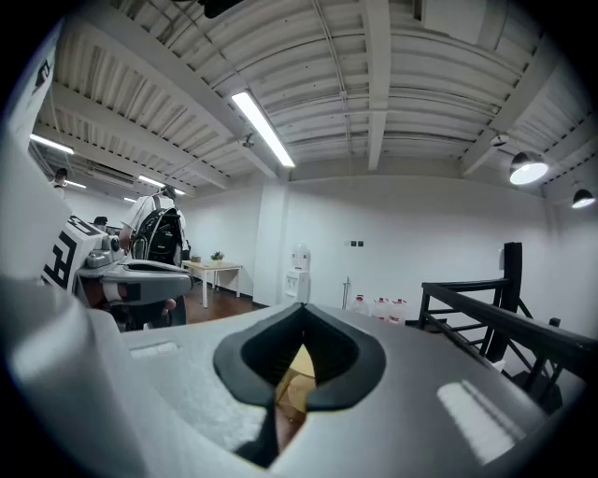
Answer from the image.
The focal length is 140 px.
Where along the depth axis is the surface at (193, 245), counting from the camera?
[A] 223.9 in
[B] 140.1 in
B
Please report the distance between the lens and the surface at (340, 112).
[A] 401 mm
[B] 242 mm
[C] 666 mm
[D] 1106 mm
D
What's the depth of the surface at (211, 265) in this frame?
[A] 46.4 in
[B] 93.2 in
B
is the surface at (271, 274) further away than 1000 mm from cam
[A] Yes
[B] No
A
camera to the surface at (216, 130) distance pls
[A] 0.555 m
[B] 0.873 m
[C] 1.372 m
C
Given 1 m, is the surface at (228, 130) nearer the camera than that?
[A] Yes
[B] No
B
